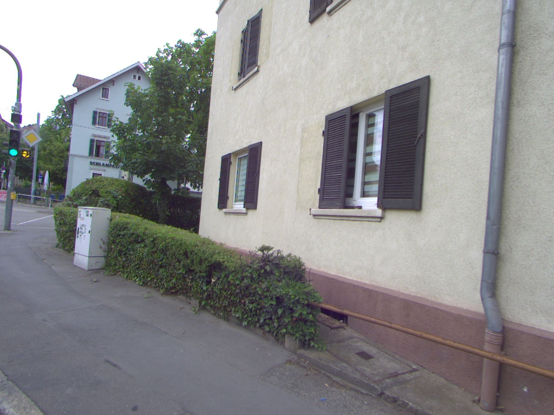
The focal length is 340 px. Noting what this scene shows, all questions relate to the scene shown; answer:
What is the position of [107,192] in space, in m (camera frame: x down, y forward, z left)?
(-0.38, 9.29, 4.58)

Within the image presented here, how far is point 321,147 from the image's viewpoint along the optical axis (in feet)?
16.5

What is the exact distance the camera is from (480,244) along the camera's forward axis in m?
2.87

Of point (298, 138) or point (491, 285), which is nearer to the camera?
point (491, 285)

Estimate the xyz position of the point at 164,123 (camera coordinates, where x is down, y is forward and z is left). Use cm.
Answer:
(-255, 1087, 355)

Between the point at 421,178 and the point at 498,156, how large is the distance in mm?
798

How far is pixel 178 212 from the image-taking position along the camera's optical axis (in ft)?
42.2

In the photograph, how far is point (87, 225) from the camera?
5.98 meters

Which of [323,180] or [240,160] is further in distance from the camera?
[240,160]

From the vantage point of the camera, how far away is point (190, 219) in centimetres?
1298

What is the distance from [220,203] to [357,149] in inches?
187

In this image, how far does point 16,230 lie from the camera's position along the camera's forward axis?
11.4m

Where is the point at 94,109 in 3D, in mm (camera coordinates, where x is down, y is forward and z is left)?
(-10227, 37671, 19887)

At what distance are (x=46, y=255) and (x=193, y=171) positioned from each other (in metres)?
4.98

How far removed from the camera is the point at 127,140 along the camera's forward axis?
11.3 metres

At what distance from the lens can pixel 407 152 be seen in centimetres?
364

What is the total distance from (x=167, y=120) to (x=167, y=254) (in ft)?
23.7

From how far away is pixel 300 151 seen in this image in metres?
5.53

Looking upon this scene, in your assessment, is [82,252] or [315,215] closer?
[315,215]

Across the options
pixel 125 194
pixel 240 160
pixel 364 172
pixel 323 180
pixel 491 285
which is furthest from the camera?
pixel 125 194

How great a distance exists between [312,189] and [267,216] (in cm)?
152

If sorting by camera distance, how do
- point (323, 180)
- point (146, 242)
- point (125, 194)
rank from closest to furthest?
point (323, 180), point (146, 242), point (125, 194)

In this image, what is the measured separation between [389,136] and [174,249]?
3.05 m
